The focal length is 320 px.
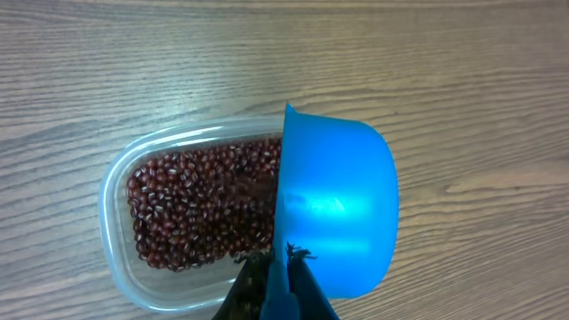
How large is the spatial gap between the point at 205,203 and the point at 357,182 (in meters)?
0.157

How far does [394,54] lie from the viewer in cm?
34.0

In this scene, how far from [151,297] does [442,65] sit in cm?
36.6

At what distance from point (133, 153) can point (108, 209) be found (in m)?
0.037

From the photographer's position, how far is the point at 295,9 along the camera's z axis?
0.306 metres

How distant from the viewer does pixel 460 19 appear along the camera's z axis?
14.60 inches

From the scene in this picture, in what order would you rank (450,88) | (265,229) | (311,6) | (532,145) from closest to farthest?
(265,229) → (311,6) → (450,88) → (532,145)

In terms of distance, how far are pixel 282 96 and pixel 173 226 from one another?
0.496ft

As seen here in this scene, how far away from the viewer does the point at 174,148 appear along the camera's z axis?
0.227 metres

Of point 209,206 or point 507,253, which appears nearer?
point 209,206

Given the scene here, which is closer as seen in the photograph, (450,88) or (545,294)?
(450,88)

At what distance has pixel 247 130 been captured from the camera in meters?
0.223

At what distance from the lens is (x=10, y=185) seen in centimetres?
23.5

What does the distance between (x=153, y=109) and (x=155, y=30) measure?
67mm

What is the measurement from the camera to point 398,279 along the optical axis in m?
0.338

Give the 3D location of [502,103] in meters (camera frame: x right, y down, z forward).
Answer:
(0.270, -0.070, 0.388)

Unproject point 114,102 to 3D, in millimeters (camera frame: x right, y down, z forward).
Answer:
(-139, -47, 257)

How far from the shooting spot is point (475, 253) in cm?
37.1

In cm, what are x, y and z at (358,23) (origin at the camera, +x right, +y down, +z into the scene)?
(7.8, -14.2, 32.8)

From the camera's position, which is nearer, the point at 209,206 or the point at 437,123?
the point at 209,206

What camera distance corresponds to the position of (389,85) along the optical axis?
0.338m

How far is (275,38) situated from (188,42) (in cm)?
8.1

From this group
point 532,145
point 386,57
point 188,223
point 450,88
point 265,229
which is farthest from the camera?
point 532,145
